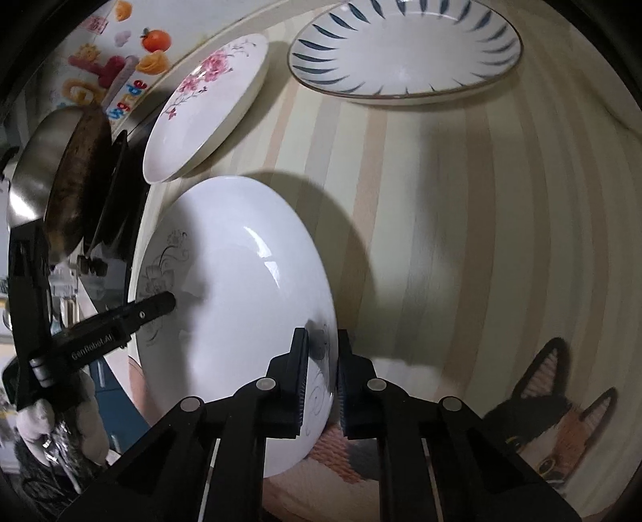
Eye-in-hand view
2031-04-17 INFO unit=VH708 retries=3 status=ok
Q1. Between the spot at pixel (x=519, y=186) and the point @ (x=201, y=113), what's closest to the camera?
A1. the spot at pixel (x=519, y=186)

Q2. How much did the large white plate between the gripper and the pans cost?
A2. The price of the plate cannot be determined from the photo.

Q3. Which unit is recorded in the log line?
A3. VH708

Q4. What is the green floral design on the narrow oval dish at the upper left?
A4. The floral design on that dish is pink and red rather than green.

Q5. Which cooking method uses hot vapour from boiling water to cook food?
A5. Steaming

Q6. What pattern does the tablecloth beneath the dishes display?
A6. The tablecloth displays stripes in muted, pale tones, along with a cat illustration.

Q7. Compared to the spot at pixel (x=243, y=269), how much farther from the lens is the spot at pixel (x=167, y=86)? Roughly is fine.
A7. 15 cm

